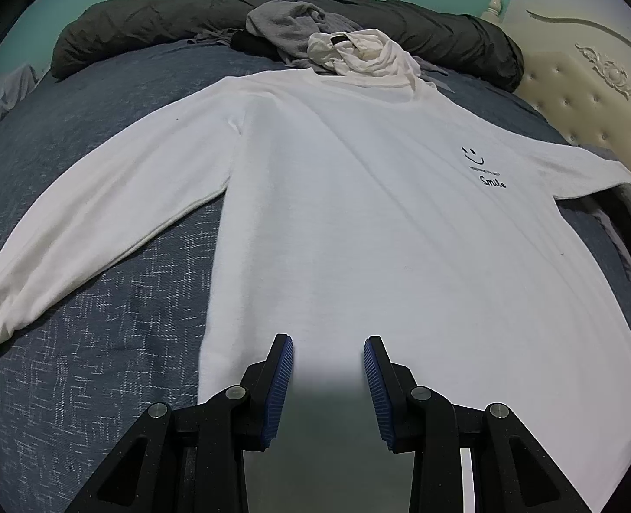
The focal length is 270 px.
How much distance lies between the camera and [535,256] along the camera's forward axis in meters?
0.22

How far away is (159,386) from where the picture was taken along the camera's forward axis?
116 millimetres

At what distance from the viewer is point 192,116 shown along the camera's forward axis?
24.5 cm

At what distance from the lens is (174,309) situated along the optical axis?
0.478ft

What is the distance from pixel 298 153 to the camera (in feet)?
0.75

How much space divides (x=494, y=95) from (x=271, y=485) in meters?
1.08

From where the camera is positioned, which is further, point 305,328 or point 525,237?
point 525,237

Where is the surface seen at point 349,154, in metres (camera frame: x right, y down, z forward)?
(0.031, -0.097, 0.241)

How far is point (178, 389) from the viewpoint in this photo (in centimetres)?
11.9

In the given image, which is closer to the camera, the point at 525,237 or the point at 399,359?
the point at 399,359

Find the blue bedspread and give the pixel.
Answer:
(88,322)

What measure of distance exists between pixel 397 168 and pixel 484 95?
2.379ft

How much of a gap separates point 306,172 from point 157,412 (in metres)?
0.20

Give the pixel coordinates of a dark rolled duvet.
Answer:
(174, 23)

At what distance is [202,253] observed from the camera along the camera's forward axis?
0.553 ft

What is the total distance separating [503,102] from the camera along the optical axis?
0.61 m

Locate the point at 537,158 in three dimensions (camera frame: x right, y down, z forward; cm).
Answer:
(39.8, -18.9, 34.0)

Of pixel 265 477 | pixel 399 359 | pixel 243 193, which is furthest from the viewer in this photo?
pixel 243 193

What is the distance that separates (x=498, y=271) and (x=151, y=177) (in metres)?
0.30

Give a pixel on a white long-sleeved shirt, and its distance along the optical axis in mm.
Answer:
(361, 200), 205 mm
